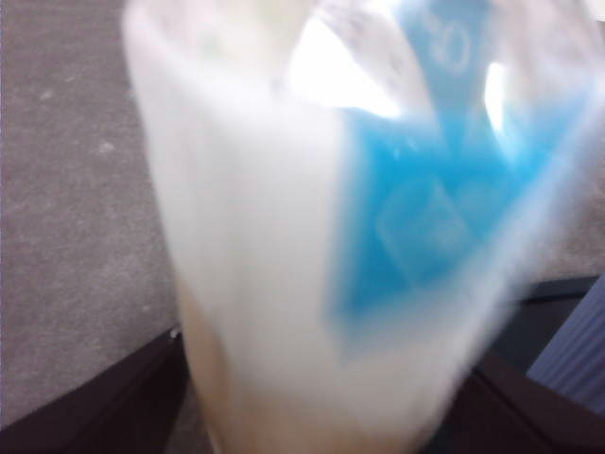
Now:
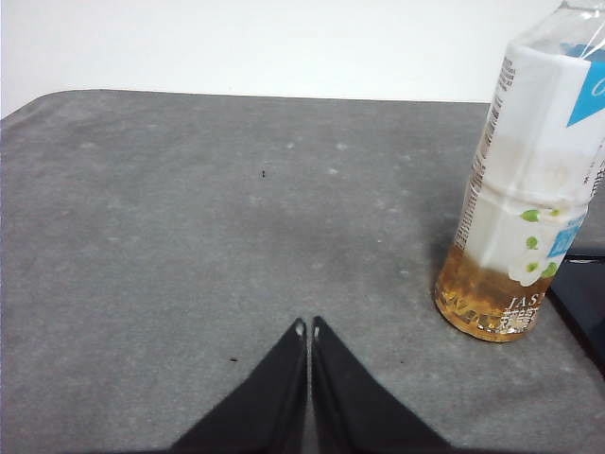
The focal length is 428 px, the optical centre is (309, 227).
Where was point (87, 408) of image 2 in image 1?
out of view
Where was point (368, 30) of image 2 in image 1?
out of view
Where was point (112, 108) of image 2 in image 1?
out of view
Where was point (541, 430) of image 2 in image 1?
out of view
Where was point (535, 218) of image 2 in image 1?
out of view
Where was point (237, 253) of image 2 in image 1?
out of view
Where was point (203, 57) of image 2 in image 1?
out of view
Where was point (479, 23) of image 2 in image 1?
out of view
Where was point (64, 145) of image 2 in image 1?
out of view
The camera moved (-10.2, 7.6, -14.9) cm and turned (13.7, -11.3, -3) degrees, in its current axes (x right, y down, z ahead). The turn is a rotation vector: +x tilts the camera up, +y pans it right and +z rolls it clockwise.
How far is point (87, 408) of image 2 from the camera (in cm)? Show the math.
Match in image 1: out of view, so can't triangulate
Estimated depth ≈ 22.5 cm
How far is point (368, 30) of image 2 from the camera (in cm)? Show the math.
Match in image 1: out of view, so can't triangulate
Estimated depth ≈ 62.0 cm
